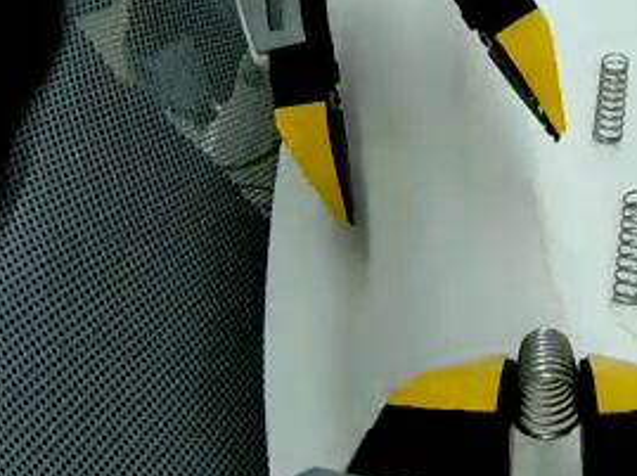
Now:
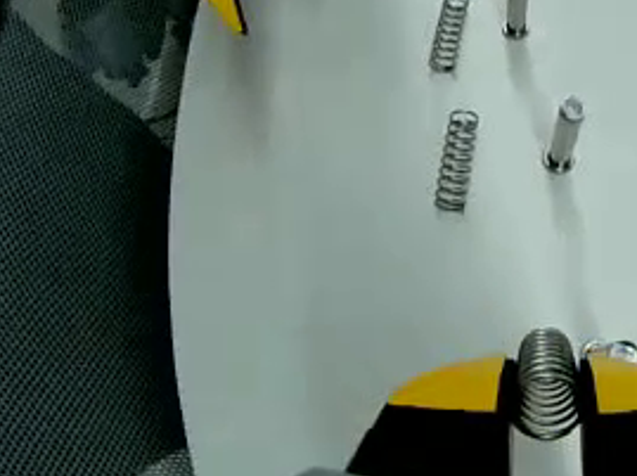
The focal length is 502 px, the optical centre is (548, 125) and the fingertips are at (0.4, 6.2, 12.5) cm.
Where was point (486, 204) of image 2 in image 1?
out of view
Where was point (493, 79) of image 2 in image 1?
out of view
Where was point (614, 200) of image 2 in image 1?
out of view
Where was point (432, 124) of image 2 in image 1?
[601, 203]
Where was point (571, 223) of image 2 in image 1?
out of view
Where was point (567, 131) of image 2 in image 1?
out of view
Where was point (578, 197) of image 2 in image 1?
out of view
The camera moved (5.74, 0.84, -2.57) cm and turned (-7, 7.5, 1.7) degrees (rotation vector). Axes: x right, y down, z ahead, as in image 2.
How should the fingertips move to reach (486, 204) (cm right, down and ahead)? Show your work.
In image 1: out of view, so can't triangulate
Depth by eye ≈ 25.0 cm
Right of the camera = (x − centre x) × depth ÷ focal length = (486 − 548) × 25.0 ÷ 502 = -3.1 cm
Down from the camera = (y − centre y) × depth ÷ focal length = (204 − 125) × 25.0 ÷ 502 = 3.9 cm
From the fingertips = (right, down, depth) − fingertips = (-3.1, 3.9, 25.0) − (0.4, 6.2, 12.5) = (-3.5, -2.3, 12.5) cm
Between the fingers? no
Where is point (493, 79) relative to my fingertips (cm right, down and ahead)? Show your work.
In image 1: out of view, so can't triangulate
Depth by eye ≈ 28.5 cm
Right of the camera = (x − centre x) × depth ÷ focal length = (493 − 548) × 28.5 ÷ 502 = -3.1 cm
Down from the camera = (y − centre y) × depth ÷ focal length = (79 − 125) × 28.5 ÷ 502 = -2.6 cm
From the fingertips = (right, down, depth) − fingertips = (-3.1, -2.6, 28.5) − (0.4, 6.2, 12.5) = (-3.5, -8.8, 16.0) cm
Between the fingers? no
